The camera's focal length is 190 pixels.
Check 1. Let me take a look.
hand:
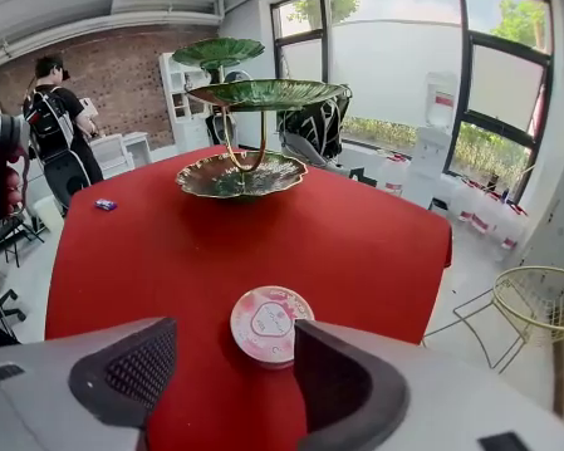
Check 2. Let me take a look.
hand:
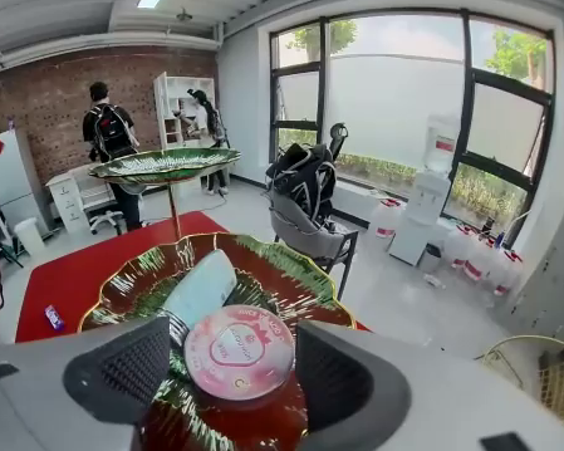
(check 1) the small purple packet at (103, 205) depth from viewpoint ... 30.5 cm.
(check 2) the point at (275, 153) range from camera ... 328.0 cm.
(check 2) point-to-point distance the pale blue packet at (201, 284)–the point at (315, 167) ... 66.6 cm.
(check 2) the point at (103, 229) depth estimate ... 171.5 cm.
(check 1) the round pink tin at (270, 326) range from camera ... 14.2 cm.
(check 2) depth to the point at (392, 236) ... 191.1 cm.
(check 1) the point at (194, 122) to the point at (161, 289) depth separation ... 235.4 cm.
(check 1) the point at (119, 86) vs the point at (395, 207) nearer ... The point at (395, 207).
